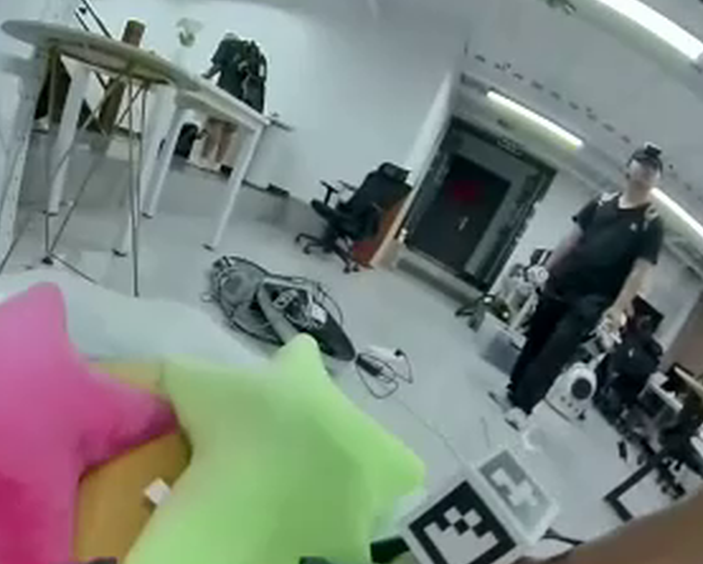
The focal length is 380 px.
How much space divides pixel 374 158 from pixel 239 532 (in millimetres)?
4481

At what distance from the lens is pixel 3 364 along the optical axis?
23.0cm

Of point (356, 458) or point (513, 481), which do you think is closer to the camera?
point (513, 481)

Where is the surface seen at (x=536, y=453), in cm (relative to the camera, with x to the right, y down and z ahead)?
(98.7, 80.4, 188.0)

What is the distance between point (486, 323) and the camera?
355.6 centimetres

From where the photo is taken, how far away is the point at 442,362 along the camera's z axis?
2.425 meters

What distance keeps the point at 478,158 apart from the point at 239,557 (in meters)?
6.923

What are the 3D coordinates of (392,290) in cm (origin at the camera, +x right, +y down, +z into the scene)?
(39.4, 8.3, 391.2)

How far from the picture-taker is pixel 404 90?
4.359 m

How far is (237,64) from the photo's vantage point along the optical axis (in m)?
3.801

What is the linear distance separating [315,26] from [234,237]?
3.214 metres

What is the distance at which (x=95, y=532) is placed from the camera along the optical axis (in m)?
0.242

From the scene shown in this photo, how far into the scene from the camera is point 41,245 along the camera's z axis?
3.729 ft

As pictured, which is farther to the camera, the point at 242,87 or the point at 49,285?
the point at 242,87

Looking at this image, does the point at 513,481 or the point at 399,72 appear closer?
the point at 513,481

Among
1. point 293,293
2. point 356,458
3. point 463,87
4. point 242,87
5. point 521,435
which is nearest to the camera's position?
point 356,458

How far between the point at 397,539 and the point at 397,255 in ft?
17.498

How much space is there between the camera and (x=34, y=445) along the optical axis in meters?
0.210

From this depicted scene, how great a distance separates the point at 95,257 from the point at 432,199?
591.1 cm

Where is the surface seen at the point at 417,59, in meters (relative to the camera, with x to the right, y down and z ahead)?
(0.832, -2.437, 4.323)

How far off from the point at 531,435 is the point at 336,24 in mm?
4556

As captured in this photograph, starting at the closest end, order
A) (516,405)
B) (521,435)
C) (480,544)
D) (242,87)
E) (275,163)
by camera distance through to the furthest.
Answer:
(480,544) < (521,435) < (516,405) < (242,87) < (275,163)

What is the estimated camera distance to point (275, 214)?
14.423 feet
